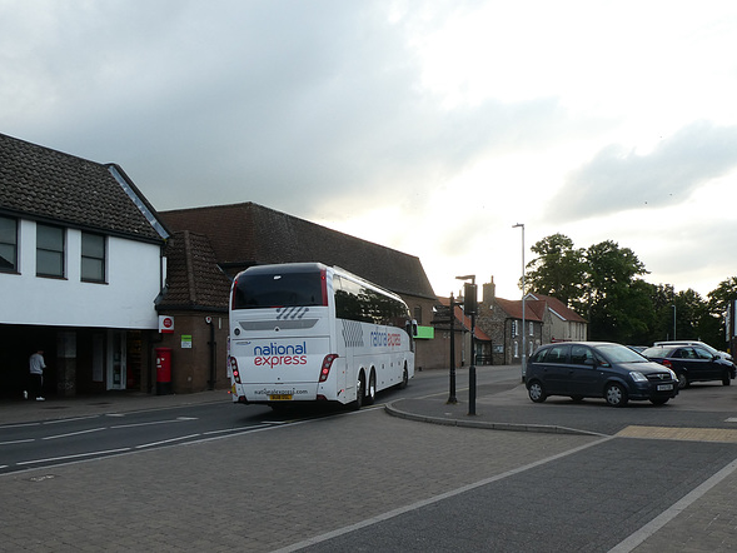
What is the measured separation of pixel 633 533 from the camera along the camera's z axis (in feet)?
20.1

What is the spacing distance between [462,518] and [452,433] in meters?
6.84

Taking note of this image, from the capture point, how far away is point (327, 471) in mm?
9624

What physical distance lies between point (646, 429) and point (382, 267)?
3390cm

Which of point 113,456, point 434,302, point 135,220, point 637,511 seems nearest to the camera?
point 637,511

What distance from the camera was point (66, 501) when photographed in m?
7.84

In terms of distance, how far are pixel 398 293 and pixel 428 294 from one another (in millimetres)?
6330

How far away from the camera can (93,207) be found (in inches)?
1005

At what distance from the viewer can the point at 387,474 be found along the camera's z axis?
365 inches

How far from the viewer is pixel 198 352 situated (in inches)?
1069

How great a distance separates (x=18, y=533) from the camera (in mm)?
6443

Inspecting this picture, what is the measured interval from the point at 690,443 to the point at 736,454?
117 cm

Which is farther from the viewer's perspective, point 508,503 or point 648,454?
point 648,454

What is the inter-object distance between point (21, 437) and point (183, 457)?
522 centimetres

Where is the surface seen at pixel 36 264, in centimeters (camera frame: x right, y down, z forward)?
(-1052, -38, 2273)

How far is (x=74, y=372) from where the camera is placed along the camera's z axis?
26.0m

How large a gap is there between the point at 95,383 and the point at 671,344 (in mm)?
23383

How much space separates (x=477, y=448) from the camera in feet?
37.7

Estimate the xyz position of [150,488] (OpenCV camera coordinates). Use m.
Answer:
(-2.60, 2.53, 8.54)

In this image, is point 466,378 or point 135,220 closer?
point 135,220

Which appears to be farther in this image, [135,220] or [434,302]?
[434,302]

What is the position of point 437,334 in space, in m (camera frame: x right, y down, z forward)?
(5.11, 4.33, 52.88)

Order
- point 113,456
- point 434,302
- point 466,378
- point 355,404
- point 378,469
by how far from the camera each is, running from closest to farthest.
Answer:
point 378,469 < point 113,456 < point 355,404 < point 466,378 < point 434,302
